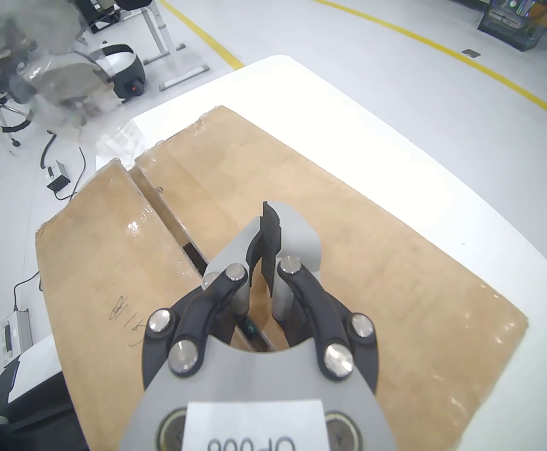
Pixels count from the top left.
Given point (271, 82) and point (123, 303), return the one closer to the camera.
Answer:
point (123, 303)
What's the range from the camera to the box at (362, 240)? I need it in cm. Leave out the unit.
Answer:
13.5
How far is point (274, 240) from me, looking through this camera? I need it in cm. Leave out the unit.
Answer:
10.3
